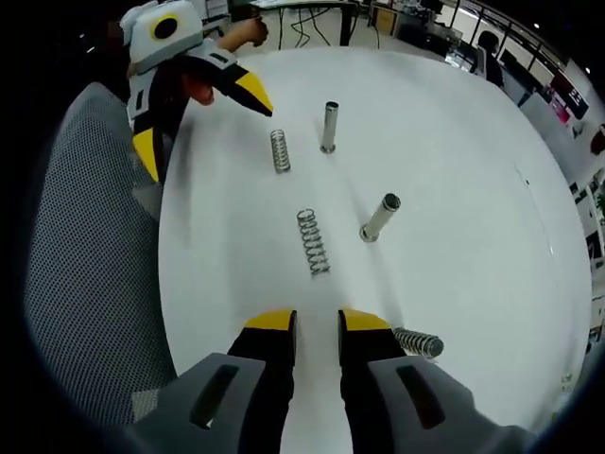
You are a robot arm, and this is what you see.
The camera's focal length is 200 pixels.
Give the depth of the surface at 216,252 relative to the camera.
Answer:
16.4 cm
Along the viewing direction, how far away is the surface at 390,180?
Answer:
19.3 cm
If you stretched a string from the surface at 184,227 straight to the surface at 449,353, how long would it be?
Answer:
28.5 cm
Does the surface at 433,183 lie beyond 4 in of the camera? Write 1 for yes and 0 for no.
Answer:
1
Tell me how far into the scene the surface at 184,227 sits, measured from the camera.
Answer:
17.3 cm
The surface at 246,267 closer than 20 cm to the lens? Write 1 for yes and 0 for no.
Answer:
1
